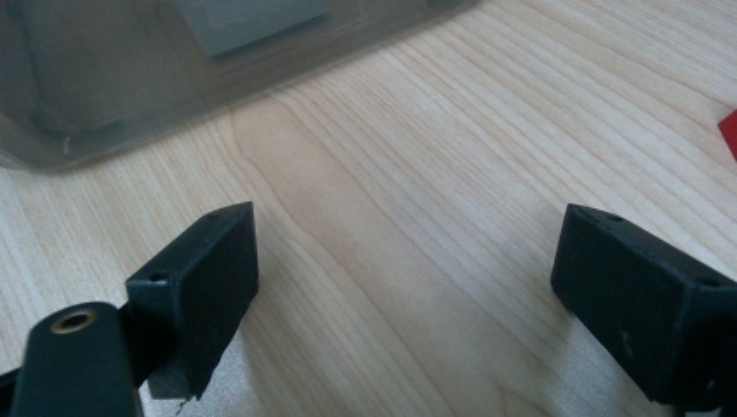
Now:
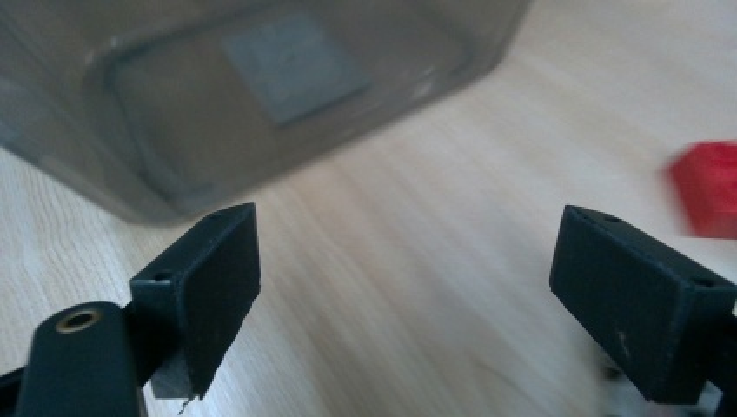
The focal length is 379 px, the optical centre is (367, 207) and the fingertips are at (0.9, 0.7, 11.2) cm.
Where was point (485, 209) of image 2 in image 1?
[499, 180]
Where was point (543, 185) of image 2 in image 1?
[571, 148]
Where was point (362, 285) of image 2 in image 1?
[341, 286]
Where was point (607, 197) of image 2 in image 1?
[656, 159]
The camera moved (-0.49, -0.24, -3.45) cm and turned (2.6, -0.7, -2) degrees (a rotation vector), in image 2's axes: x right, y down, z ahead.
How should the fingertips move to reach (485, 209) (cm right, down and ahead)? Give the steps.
Same point in image 1: (499, 180)
Lens distortion: small
Without the rotation = (499, 180) rotated by (-2.6, 0.7, 2) degrees = (505, 202)
Disparity in x = 505 - 485 = 20 px
Pixels from centre = 505 - 367 = 138 px
Depth = (focal length * move right - pixels from centre * move ahead) / disparity = (379 * (-0.49) - 138 * (-3.45)) / 20 = (-185.71 - (-476.1)) / 20 = 290.39 / 20 = 14.5 cm
Right of the camera = (x - centre x) * depth / focal length = (485 - 367) * 14.5 / 379 = 4.5 cm
Down from the camera = (y - centre y) * depth / focal length = (209 - 207) * 14.5 / 379 = 0.1 cm
From the fingertips = (right, down, depth) - fingertips = (4.5, 0.1, 14.5) - (0.9, 0.7, 11.2) = (3.6, -0.6, 3.3) cm
Between the fingers? no
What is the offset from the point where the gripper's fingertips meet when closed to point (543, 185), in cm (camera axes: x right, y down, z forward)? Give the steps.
Same point in image 1: (571, 148)
Lens distortion: small
Without the rotation = (571, 148) rotated by (-2.6, 0.7, 2) degrees = (577, 172)
Disparity in x = 577 - 543 = 34 px
Pixels from centre = 577 - 367 = 210 px
Depth = (focal length * move right - pixels from centre * move ahead) / disparity = (379 * (-0.49) - 210 * (-3.45)) / 34 = (-185.71 - (-724.5)) / 34 = 538.79 / 34 = 15.8 cm
Right of the camera = (x - centre x) * depth / focal length = (543 - 367) * 15.8 / 379 = 7.3 cm
Down from the camera = (y - centre y) * depth / focal length = (185 - 207) * 15.8 / 379 = -0.9 cm
From the fingertips = (right, down, depth) - fingertips = (7.3, -0.9, 15.8) - (0.9, 0.7, 11.2) = (6.4, -1.6, 4.6) cm
Between the fingers? no
